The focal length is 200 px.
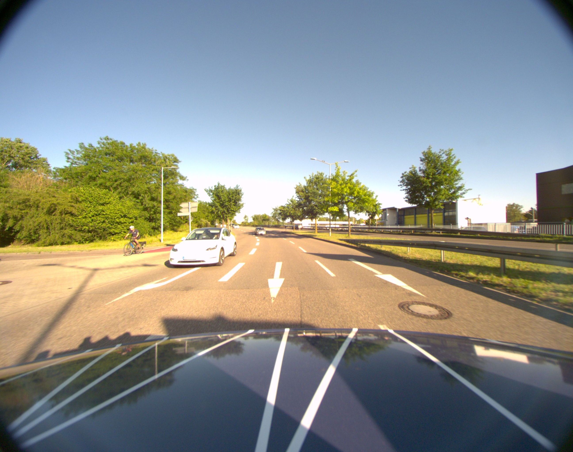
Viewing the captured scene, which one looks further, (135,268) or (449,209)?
(449,209)

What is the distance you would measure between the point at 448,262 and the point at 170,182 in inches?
1494

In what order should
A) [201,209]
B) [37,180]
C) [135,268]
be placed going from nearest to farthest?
[135,268] → [37,180] → [201,209]

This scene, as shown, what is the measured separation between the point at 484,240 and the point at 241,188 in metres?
27.7

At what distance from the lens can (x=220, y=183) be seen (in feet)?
95.6

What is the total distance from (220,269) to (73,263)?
8.08 m

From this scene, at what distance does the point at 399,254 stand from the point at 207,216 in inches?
2688

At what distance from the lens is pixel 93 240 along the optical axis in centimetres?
1971

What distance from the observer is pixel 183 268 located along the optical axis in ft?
24.2

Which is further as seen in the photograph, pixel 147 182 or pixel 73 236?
pixel 147 182

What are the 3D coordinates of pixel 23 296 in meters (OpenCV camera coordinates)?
(-6.72, 1.74, 5.13)

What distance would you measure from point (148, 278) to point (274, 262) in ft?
16.3

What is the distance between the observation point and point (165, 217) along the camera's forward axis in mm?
31520

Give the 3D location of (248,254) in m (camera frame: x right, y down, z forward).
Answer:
(-2.41, 1.62, 12.48)

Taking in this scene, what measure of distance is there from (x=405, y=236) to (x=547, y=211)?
44.9 ft

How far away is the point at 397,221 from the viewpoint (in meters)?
45.5

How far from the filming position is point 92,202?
19.5 meters

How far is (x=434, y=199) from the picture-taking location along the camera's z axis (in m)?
22.8

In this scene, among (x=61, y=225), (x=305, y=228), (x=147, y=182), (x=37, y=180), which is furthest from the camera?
(x=305, y=228)

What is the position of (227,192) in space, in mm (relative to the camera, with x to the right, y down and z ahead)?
(-8681, -5168, 28935)

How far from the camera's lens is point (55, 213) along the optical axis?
17385 mm

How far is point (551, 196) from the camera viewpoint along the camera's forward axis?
835 inches

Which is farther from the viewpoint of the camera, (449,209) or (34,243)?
(449,209)
